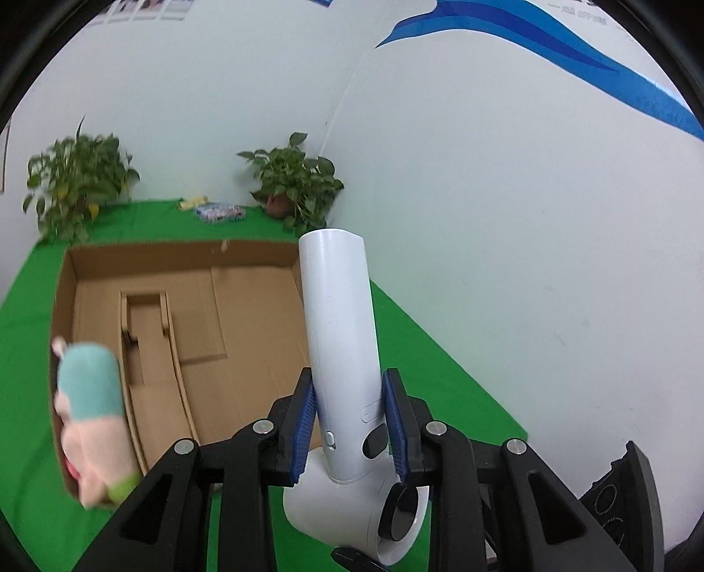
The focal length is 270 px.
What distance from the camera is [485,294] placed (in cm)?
68.7

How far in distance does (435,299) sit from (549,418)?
0.50 m

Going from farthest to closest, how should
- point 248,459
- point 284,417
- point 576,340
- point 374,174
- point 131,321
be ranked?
point 374,174 > point 576,340 > point 131,321 > point 284,417 > point 248,459

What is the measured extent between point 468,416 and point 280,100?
138.3cm

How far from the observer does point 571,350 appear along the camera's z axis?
507 millimetres

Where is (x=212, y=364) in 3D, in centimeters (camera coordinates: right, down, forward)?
(-20.6, 8.7, 35.8)

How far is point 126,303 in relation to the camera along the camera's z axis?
0.28m

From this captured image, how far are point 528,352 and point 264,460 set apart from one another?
72.6 centimetres

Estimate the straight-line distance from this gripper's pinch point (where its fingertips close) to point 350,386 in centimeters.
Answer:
2.8

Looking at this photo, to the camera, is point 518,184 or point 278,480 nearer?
point 278,480

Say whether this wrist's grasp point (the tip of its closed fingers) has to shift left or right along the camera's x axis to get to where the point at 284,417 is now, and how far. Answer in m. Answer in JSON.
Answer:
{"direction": "left", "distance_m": 0.023}

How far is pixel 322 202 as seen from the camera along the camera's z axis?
42.74 inches

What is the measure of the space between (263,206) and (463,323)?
3.428 feet

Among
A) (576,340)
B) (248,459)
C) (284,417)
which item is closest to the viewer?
(248,459)

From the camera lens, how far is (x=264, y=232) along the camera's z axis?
1.01 meters

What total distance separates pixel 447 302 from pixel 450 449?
0.76 meters

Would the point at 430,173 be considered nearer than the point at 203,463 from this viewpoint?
No

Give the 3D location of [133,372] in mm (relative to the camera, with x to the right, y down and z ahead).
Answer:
(-288, 88, 263)

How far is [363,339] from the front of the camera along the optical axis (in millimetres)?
104

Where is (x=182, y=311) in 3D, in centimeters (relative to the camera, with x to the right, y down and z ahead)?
(-27.1, 0.9, 37.3)

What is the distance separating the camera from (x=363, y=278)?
0.358 ft

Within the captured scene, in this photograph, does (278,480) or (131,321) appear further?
(131,321)

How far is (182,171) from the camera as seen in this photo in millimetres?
917

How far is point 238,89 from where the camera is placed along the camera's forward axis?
806 millimetres

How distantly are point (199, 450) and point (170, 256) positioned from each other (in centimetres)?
41.1

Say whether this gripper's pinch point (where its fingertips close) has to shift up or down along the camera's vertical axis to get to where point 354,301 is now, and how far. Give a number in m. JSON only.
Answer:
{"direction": "up", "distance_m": 0.036}

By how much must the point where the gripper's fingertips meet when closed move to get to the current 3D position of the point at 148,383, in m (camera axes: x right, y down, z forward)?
(-0.253, 0.062, 0.128)
